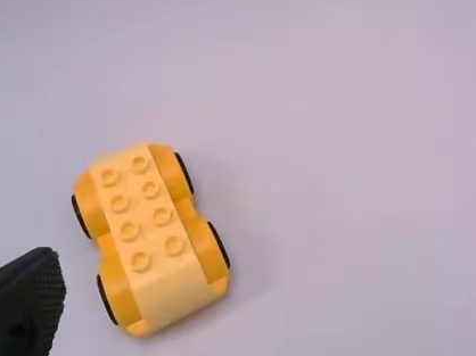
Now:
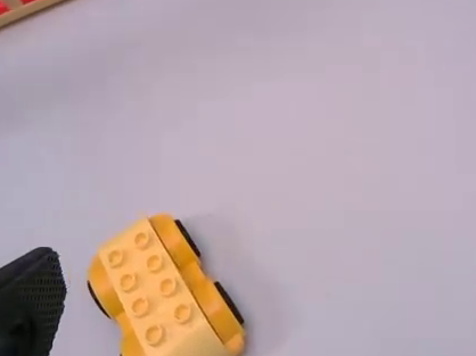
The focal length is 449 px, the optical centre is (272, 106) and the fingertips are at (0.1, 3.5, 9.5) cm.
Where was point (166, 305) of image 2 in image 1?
[157, 234]
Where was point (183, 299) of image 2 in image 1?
[176, 232]
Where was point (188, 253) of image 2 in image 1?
[183, 187]
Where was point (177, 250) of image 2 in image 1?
[173, 182]
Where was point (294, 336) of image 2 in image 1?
[278, 289]
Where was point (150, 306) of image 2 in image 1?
[140, 232]
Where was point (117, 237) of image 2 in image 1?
[113, 156]
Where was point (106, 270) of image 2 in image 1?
[96, 188]
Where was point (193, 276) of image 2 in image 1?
[185, 212]
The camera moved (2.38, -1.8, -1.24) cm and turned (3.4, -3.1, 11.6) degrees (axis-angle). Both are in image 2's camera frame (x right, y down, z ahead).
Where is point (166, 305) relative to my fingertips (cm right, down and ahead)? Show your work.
Match in image 1: (157, 234)
Lens distortion: small
Corrected for the turn = (157, 234) rotated by (-3.4, 3.1, -11.6) degrees = (211, 280)
Disparity in x = 211 - 166 = 45 px
Pixels from centre = 211 - 272 = -61 px
Depth = (focal length * move right - pixels from centre * move ahead) / disparity = (449 * 2.38 - (-61) * (-1.24)) / 45 = (1068.62 - 75.64) / 45 = 992.98 / 45 = 22.1 cm
Right of the camera = (x - centre x) * depth / focal length = (166 - 272) * 22.1 / 449 = -5.2 cm
Down from the camera = (y - centre y) * depth / focal length = (305 - 106) * 22.1 / 449 = 9.8 cm
From the fingertips = (right, down, depth) - fingertips = (-5.2, 9.8, 22.1) - (0.1, 3.5, 9.5) = (-5.3, 6.3, 12.6) cm
Would closing now pinch that exact spot? no
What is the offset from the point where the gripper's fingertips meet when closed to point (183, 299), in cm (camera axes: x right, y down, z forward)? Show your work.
Match in image 1: (176, 232)
Lens distortion: small
Corrected for the turn = (176, 232) rotated by (-3.4, 3.1, -11.6) degrees = (230, 274)
Disparity in x = 230 - 183 = 47 px
Pixels from centre = 230 - 272 = -42 px
Depth = (focal length * move right - pixels from centre * move ahead) / disparity = (449 * 2.38 - (-42) * (-1.24)) / 47 = (1068.62 - 52.08) / 47 = 1016.54 / 47 = 21.6 cm
Right of the camera = (x - centre x) * depth / focal length = (183 - 272) * 21.6 / 449 = -4.3 cm
Down from the camera = (y - centre y) * depth / focal length = (299 - 106) * 21.6 / 449 = 9.3 cm
From the fingertips = (right, down, depth) - fingertips = (-4.3, 9.3, 21.6) - (0.1, 3.5, 9.5) = (-4.4, 5.8, 12.1) cm
Would closing now pinch that exact spot? no
